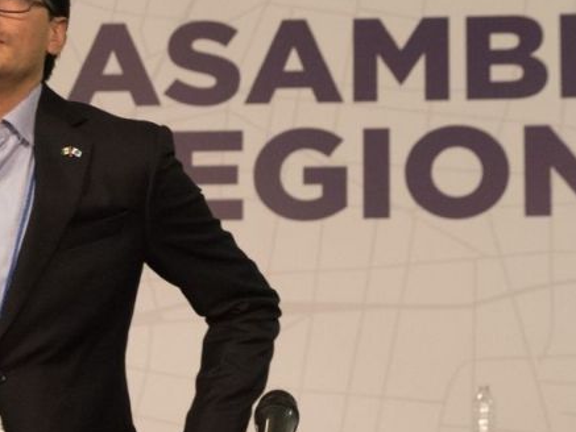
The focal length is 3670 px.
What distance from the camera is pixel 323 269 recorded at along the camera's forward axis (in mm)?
12261

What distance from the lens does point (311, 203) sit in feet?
40.5

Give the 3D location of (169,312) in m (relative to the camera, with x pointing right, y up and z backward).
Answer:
(-0.40, -0.33, -12.31)

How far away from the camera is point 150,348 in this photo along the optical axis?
12306 millimetres

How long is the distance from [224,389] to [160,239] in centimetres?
23

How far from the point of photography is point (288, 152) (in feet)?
40.6

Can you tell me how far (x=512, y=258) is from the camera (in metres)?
12.2

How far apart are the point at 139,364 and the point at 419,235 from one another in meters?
1.04

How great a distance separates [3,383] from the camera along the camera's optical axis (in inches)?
178

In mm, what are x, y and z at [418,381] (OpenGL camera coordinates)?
(430, -546, -12101)

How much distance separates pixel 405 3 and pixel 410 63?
0.23 meters

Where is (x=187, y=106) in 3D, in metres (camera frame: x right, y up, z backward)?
(-0.34, 0.38, -12.50)

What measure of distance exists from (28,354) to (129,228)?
1.26ft

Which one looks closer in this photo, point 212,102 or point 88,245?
point 88,245

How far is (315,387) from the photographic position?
12150 mm

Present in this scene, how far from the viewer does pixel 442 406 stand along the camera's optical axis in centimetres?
1207

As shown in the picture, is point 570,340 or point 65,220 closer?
point 65,220

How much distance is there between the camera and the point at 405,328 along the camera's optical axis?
12.2m

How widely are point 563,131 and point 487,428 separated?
3.60ft

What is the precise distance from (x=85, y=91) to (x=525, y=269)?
1648 mm
